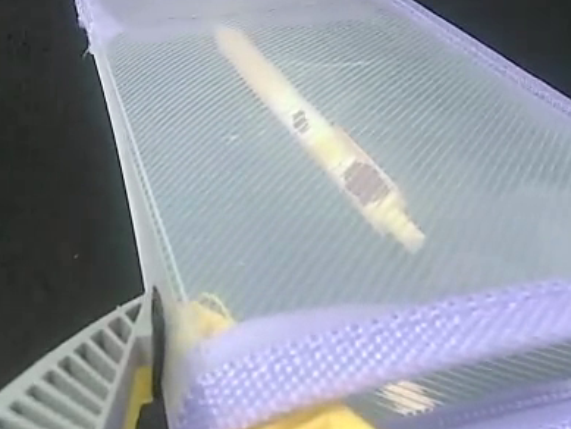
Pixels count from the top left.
Query: Need to know the nearer one: the spot at pixel 375,363 or the spot at pixel 12,300.
Result: spot at pixel 375,363
Query: distance camera the spot at pixel 27,338
Report lengths in mm. Digits only.
Result: 269
Query: Between the spot at pixel 47,296 and the spot at pixel 28,338, how far is it in mm? Digits only.
Result: 19
Query: distance from the spot at pixel 12,300 to the spot at pixel 364,356 in mm? Digits only.
Result: 214
